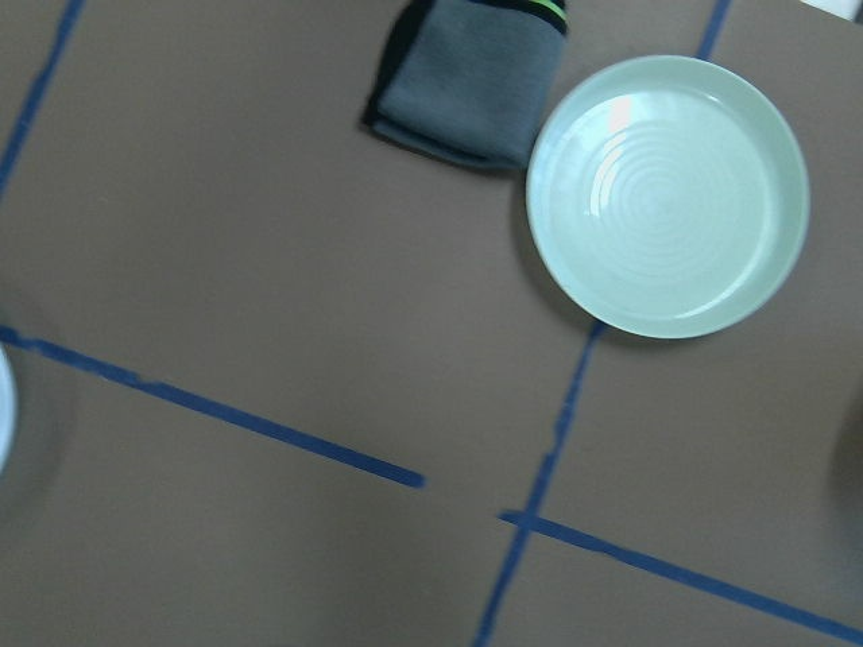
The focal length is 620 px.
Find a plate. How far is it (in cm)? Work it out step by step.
Pixel: (669, 182)
Endpoints: (668, 55), (668, 337)
Apparent size = 337 - 55 = 282 px
Actual size ~ 19.2 cm
Distance = focal length * actual size / apparent size = 620 * 19.2 / 282 = 42.2 cm
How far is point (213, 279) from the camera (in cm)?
40.6
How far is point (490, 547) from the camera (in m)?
0.407
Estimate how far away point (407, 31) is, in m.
0.414
